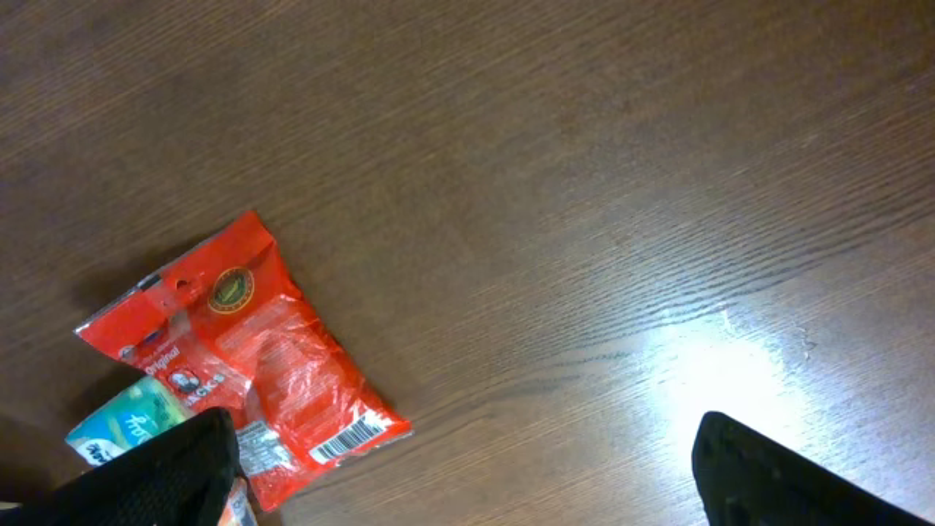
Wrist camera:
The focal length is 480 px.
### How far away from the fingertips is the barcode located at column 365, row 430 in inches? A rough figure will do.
about 8 inches

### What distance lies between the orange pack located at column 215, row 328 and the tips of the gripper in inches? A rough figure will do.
about 9 inches

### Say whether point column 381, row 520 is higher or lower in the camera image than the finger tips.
lower

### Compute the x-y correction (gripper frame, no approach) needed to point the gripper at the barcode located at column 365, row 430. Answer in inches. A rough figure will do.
left by 2 inches, down by 6 inches

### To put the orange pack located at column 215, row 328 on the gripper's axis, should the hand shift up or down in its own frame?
down

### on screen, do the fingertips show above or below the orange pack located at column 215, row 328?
below

